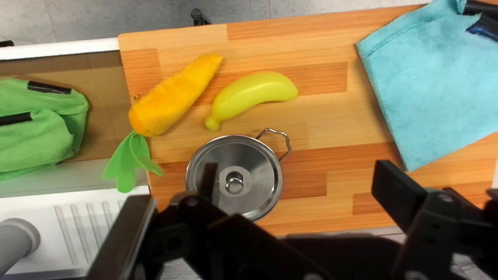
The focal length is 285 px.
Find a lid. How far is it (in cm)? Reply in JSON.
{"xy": [251, 172], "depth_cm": 30.1}
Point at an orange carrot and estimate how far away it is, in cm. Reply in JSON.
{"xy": [175, 95], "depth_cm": 26.5}
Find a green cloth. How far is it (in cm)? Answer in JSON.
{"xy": [39, 132], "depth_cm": 37.5}
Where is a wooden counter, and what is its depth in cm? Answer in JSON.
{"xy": [339, 122], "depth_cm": 30.6}
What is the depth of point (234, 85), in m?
0.28
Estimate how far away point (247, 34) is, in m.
0.28
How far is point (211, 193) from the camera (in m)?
0.12
